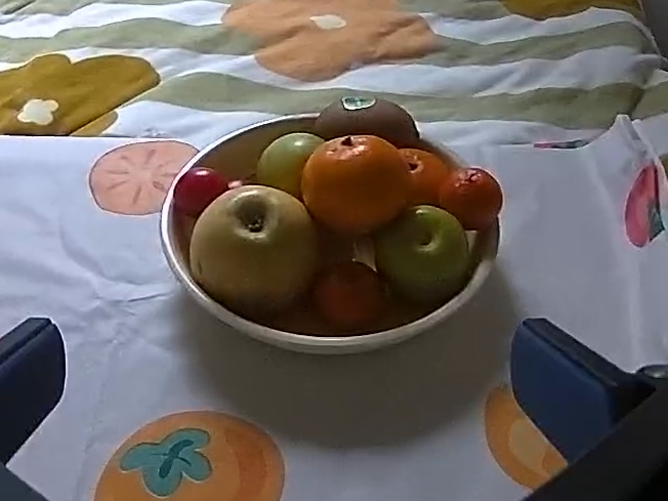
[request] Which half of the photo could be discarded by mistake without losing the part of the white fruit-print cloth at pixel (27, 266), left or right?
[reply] Right.
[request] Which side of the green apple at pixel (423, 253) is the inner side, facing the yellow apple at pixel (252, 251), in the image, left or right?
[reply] Left.
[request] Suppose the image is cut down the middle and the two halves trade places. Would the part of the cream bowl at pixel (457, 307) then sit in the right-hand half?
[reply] No.
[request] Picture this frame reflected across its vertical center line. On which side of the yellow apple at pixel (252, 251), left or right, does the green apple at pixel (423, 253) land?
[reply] Left.
